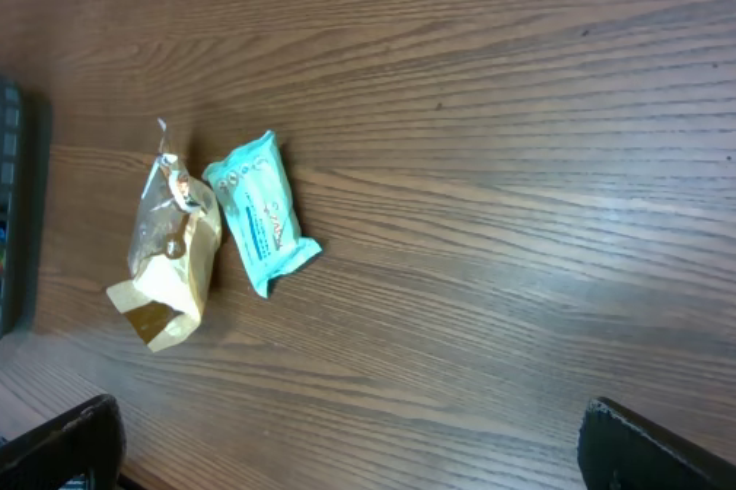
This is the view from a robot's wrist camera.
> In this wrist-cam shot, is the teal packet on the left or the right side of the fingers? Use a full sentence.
For alignment with the teal packet, the direction of travel is left.
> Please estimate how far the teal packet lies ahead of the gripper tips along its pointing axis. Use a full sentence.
The approach depth from the fingertips to the teal packet is about 32.4 cm.
